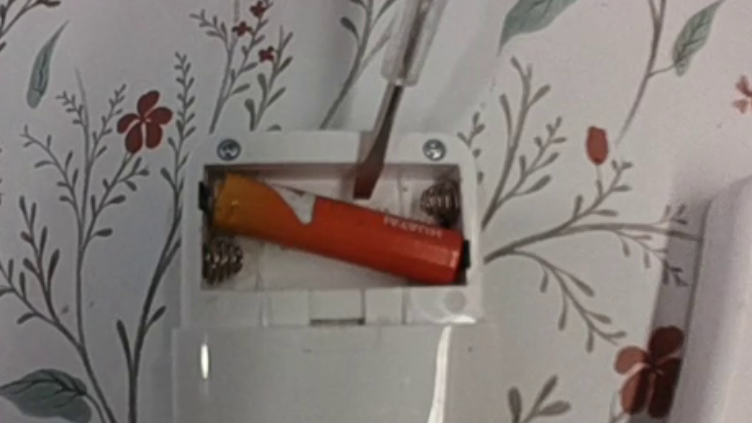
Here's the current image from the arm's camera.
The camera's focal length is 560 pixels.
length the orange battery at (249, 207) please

1.7 in.

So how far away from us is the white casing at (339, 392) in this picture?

3.4 in.

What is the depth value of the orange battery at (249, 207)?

3.6 in.

